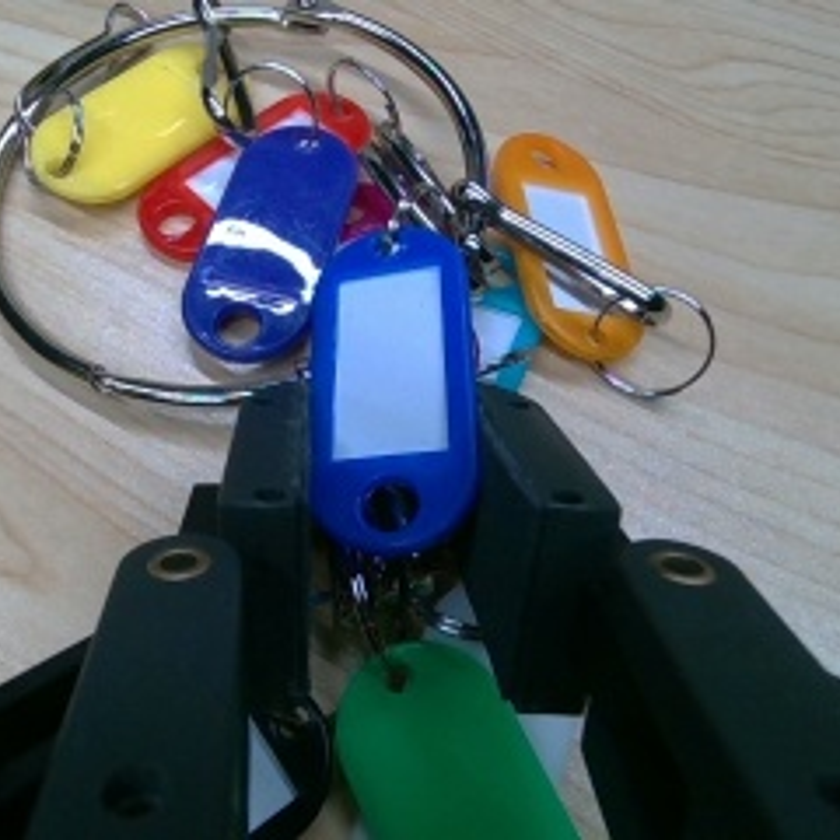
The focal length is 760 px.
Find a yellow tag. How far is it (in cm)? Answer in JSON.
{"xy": [145, 117], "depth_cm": 13.7}
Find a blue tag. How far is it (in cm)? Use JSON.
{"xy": [288, 194], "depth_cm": 12.6}
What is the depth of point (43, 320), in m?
0.127
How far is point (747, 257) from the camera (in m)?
0.136
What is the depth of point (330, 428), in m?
0.088
